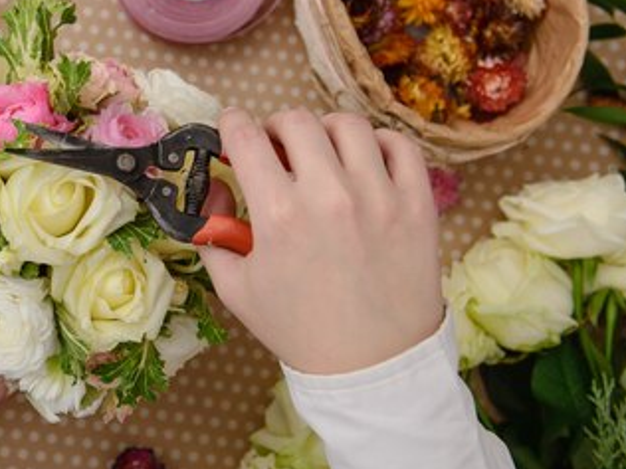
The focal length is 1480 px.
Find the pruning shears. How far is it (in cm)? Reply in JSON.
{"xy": [151, 181], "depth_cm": 64.9}
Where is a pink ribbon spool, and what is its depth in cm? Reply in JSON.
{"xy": [167, 0], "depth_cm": 85.6}
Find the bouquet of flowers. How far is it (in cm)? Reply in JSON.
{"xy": [32, 222], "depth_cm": 61.8}
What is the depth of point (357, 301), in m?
0.637
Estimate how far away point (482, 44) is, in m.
0.854
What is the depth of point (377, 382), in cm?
63.6
